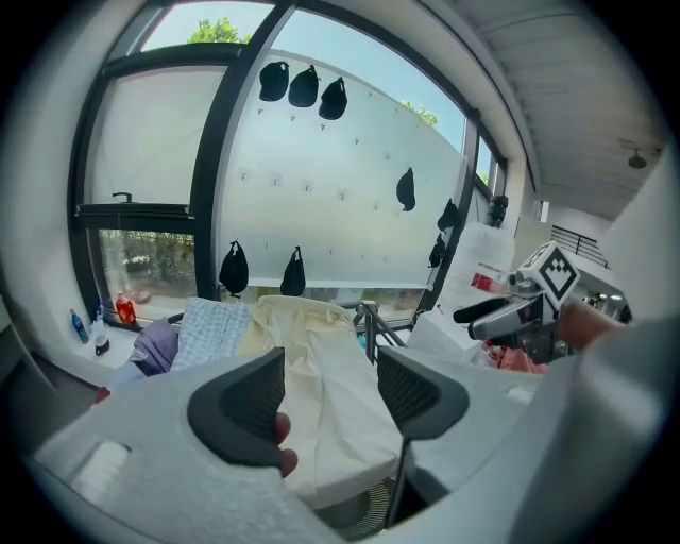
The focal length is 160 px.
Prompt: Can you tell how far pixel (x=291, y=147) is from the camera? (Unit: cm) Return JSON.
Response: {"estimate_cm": 62}

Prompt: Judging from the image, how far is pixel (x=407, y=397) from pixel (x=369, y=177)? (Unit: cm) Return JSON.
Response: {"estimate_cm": 95}

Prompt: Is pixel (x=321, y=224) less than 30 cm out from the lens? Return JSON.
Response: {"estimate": false}

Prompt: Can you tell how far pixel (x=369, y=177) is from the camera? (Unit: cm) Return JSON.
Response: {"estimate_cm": 81}

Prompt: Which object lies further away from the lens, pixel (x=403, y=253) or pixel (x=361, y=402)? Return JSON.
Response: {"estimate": "pixel (x=403, y=253)"}

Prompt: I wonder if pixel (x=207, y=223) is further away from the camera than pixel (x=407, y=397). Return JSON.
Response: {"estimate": true}

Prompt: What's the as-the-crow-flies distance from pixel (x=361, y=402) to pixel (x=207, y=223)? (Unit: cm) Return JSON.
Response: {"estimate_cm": 76}

